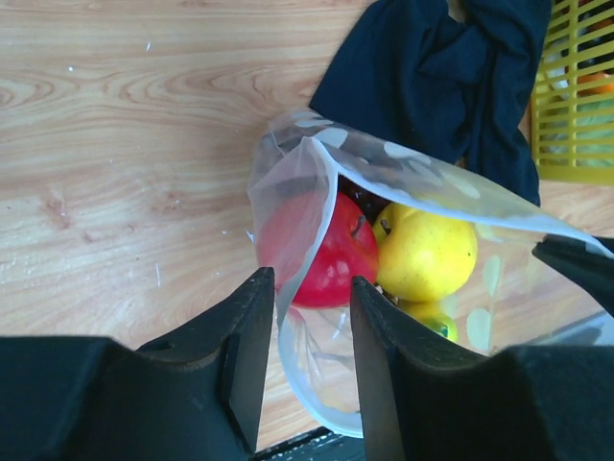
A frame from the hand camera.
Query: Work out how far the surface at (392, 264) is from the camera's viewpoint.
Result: 256 mm
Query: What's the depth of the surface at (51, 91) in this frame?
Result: 301 mm
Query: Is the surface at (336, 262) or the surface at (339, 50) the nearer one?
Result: the surface at (336, 262)
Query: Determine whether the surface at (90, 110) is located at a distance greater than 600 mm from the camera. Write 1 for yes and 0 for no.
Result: 0
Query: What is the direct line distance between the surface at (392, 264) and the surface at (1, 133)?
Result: 319 mm
